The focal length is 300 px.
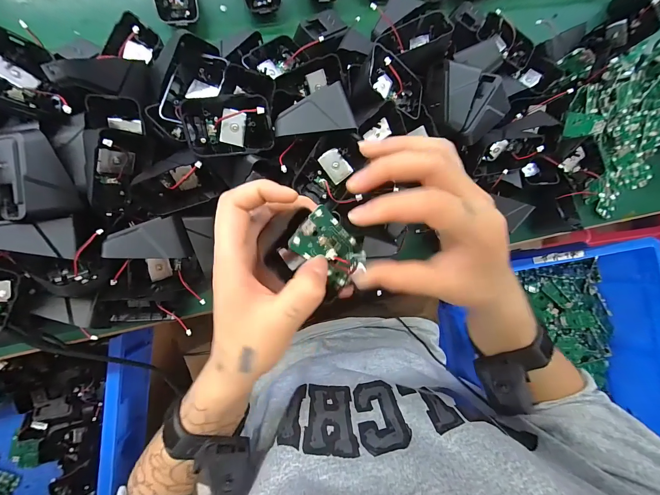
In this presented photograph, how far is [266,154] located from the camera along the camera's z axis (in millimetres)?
261

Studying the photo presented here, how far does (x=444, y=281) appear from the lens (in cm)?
19.1

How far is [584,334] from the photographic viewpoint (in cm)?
62.6

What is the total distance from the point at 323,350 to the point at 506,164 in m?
0.307

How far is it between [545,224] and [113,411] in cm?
69.2

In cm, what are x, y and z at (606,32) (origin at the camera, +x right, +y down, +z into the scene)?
(35.8, -27.9, 38.7)

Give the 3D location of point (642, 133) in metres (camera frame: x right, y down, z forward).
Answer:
(0.415, -0.152, 0.396)

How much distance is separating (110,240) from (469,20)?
0.443 m

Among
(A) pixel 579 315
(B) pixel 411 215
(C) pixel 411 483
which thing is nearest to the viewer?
(B) pixel 411 215

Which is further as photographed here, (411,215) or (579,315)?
(579,315)

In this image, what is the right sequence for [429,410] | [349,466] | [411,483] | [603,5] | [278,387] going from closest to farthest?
[411,483] < [349,466] < [429,410] < [278,387] < [603,5]

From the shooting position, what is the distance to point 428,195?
16.0 cm

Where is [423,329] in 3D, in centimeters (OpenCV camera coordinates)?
(15.0, 13.2, 47.8)

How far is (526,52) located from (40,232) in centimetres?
52.7

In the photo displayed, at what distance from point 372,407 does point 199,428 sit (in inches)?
5.78

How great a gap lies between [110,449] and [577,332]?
0.889 m

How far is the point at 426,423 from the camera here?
0.241 m

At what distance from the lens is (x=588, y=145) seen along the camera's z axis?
0.355 meters

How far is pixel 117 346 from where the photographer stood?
48.3 cm

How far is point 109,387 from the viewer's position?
1.546ft

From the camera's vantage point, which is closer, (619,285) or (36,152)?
(36,152)

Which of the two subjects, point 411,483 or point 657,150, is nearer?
point 411,483

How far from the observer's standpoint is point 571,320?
619 millimetres
